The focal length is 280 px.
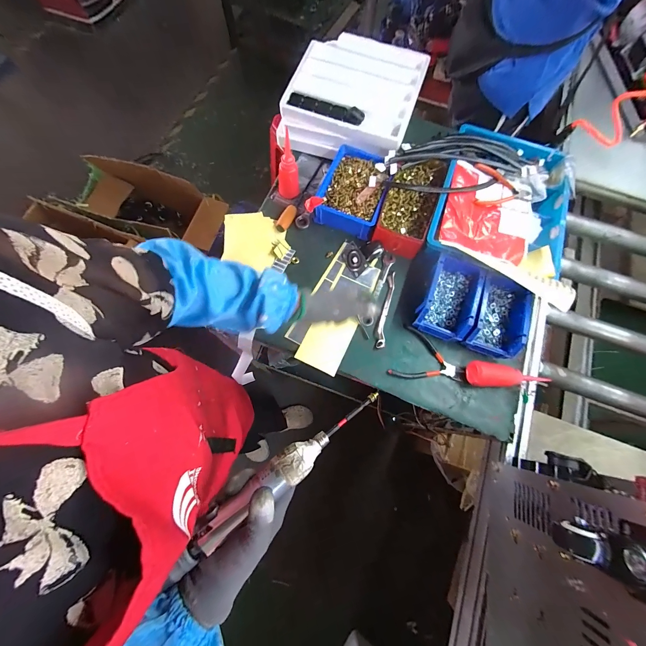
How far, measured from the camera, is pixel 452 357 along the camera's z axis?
2.021 ft

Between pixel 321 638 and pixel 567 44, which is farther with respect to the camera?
pixel 321 638

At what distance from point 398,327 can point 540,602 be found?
47.4 cm

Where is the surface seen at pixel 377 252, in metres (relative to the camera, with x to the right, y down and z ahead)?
(0.122, -0.159, 0.637)

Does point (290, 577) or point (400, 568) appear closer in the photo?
point (400, 568)

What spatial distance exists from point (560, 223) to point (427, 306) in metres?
0.380

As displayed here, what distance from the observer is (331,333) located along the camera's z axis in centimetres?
59.1

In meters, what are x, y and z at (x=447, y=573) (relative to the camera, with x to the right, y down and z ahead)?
(0.489, 0.986, 1.108)

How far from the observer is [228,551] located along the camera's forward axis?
300 millimetres

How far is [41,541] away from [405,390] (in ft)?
1.745

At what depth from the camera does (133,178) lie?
1349mm

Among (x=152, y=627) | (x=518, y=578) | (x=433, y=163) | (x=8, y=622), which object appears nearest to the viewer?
(x=8, y=622)

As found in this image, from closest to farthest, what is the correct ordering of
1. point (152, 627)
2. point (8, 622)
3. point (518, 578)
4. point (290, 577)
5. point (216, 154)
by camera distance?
point (8, 622) → point (152, 627) → point (518, 578) → point (290, 577) → point (216, 154)

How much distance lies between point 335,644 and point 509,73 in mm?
2008

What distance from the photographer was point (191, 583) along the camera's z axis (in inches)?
11.83

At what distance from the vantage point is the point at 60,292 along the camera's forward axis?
0.592ft

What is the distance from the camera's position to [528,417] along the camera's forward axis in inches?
23.71

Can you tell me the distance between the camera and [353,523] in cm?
150.5

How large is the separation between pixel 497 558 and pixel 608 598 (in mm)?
217

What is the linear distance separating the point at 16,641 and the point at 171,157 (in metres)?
2.099

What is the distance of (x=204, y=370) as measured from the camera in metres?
0.579

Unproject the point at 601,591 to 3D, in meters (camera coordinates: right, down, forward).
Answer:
(0.326, 0.316, 0.331)

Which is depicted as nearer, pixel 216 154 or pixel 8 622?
pixel 8 622
